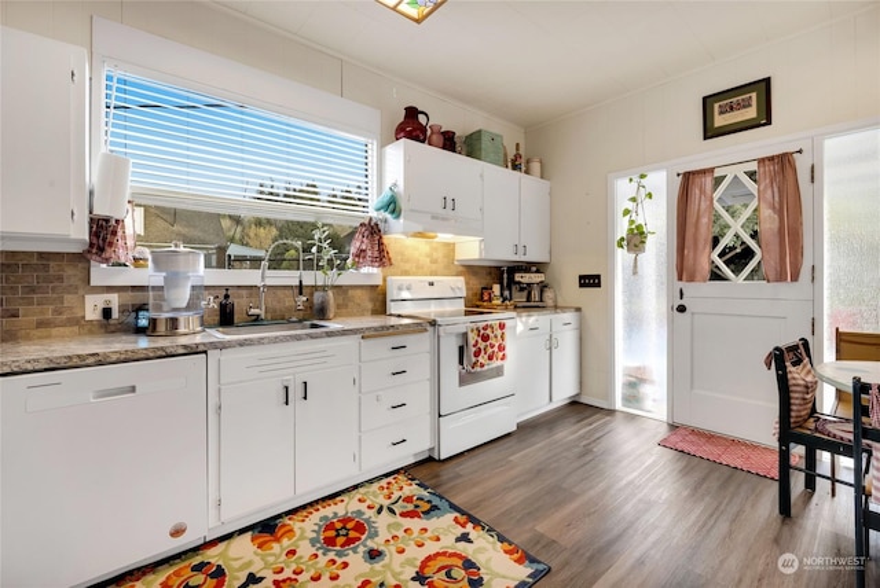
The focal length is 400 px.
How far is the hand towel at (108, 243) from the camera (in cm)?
193.0
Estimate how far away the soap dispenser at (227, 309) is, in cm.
233.2
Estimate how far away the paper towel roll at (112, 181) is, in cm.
185.6
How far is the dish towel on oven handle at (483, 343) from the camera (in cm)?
280.5
